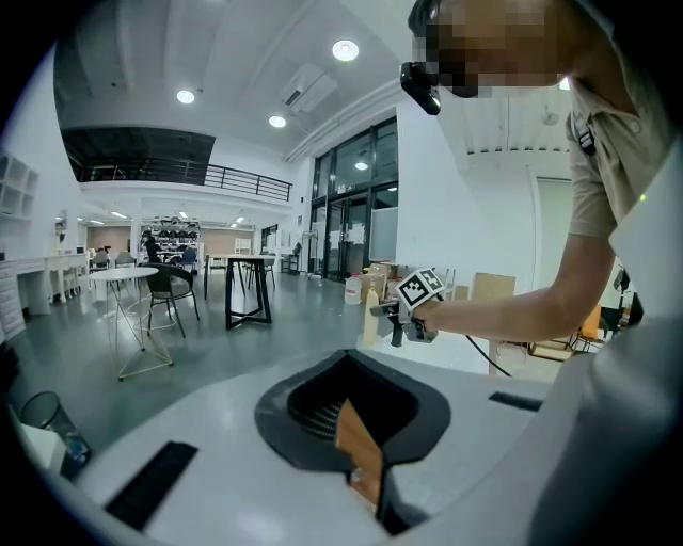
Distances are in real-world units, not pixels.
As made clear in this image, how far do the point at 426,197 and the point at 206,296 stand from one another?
13.925 feet

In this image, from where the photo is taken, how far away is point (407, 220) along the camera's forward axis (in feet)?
9.668

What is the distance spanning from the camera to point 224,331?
1385 millimetres

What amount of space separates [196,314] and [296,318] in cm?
121.5

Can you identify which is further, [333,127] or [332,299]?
[333,127]

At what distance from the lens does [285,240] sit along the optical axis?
6.472 metres

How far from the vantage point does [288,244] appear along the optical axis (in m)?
6.469

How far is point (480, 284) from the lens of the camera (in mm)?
2055

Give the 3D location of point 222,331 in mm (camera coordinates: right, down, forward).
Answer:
(-1227, 621, 1372)

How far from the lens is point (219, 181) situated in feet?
14.230

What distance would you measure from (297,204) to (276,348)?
232.22 inches

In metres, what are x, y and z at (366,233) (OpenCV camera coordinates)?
(0.620, -0.972, 4.046)

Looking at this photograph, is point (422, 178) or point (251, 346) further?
point (422, 178)

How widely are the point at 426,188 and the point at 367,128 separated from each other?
3.025 meters

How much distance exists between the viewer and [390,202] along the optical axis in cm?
370.1

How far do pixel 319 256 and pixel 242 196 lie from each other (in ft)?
11.473

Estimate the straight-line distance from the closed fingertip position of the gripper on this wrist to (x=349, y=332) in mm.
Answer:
1714

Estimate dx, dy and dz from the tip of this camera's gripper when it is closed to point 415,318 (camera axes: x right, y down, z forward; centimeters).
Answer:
(16.5, 5.9, 24.3)

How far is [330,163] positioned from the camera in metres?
4.939

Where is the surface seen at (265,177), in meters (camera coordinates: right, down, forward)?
(-2.965, -3.592, 5.348)

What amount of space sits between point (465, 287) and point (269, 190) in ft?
22.662

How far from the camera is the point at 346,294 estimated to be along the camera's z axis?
281.2 cm

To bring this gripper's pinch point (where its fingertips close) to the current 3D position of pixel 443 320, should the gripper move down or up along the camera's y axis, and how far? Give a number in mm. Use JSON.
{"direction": "down", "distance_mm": 55}

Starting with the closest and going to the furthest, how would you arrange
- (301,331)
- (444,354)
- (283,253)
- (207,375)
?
1. (444,354)
2. (207,375)
3. (301,331)
4. (283,253)

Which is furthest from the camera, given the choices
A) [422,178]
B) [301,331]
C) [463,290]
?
[422,178]

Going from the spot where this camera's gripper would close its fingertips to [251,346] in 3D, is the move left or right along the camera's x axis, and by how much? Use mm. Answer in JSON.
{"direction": "left", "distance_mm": 805}
